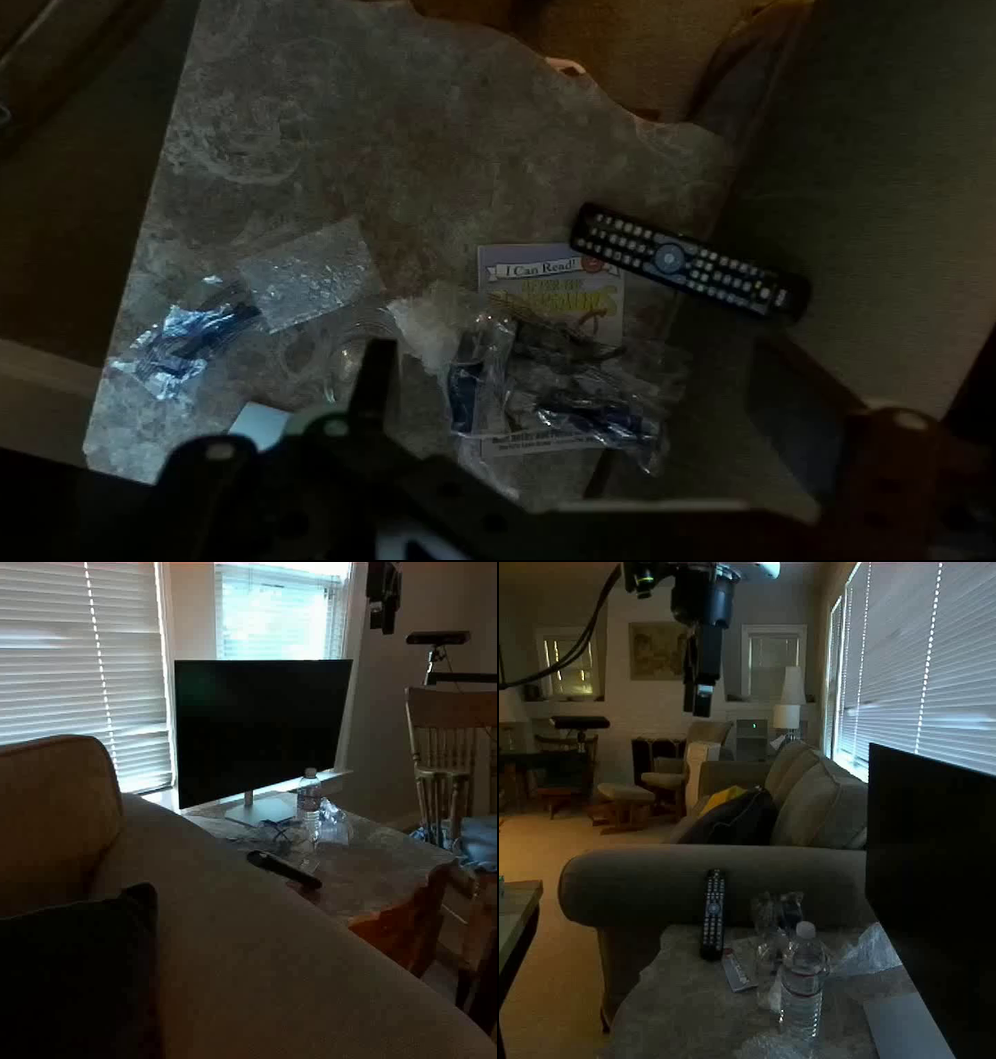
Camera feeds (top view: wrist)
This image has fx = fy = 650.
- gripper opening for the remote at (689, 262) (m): 0.047
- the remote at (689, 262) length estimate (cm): 21.6
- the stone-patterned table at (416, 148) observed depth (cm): 64.2
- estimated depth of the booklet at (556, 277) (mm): 674
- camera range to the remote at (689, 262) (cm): 58.3
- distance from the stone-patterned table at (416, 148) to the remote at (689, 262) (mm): 279
